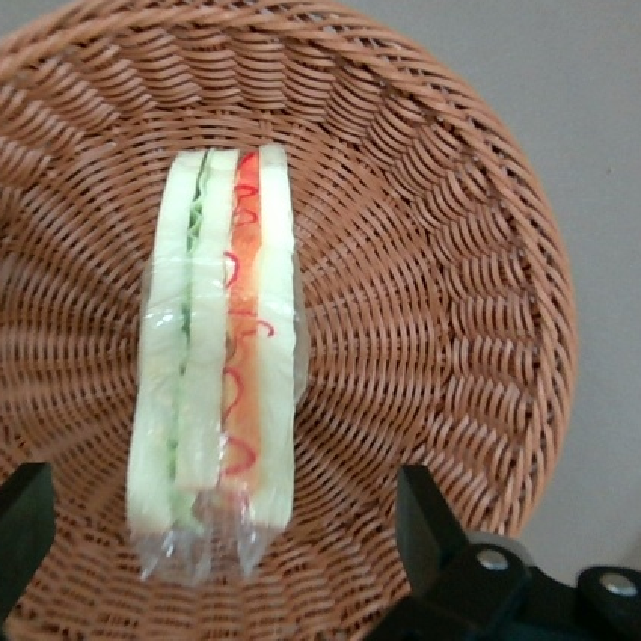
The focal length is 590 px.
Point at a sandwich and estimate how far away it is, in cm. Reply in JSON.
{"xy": [214, 356], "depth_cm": 18.4}
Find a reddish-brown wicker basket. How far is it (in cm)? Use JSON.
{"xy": [421, 217], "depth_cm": 26.8}
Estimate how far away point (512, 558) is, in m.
0.105
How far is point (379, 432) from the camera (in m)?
0.281
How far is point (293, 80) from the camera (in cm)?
24.0
